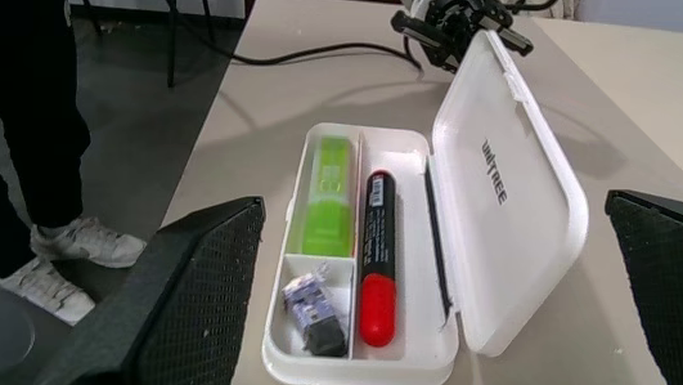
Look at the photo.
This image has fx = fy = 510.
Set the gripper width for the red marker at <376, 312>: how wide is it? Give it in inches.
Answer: 0.7 inches
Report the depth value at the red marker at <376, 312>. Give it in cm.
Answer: 23.9 centimeters
